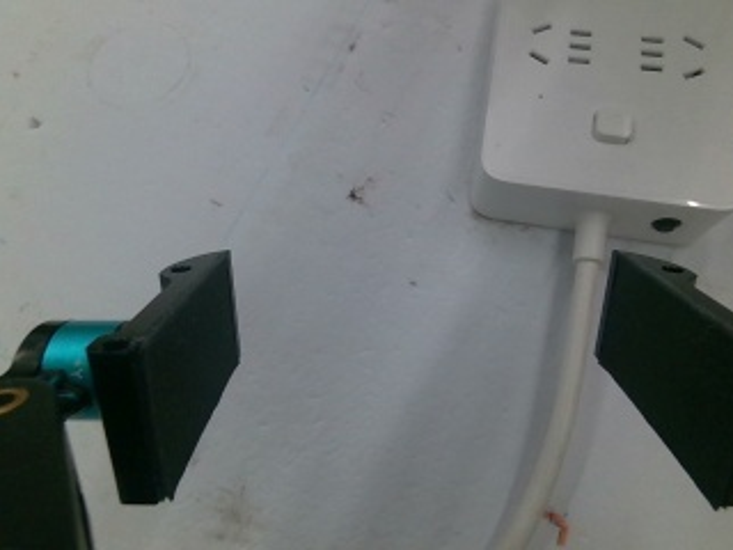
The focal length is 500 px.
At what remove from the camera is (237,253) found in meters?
0.199

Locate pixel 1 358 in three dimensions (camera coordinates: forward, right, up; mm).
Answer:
(194, -142, -33)

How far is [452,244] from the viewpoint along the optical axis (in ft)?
0.630

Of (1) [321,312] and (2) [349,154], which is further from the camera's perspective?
(2) [349,154]

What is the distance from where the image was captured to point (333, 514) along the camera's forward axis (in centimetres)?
16.6

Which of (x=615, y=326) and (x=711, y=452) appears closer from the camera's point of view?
(x=711, y=452)

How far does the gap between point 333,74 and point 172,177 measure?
0.084 m

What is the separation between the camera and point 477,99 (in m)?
0.212

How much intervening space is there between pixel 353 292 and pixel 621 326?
0.105 meters

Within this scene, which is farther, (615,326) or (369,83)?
(369,83)

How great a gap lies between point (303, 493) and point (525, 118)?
15.1 centimetres

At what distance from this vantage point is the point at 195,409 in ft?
0.285

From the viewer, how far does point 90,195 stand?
0.702 ft

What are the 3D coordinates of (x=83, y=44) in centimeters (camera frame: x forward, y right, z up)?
(24.2, -13.8, 11.2)

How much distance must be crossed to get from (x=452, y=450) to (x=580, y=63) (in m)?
0.147

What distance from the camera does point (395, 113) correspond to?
0.213 metres

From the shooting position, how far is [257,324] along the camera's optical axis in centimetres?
18.9

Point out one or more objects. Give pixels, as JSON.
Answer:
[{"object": "cord", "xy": [576, 379]}]
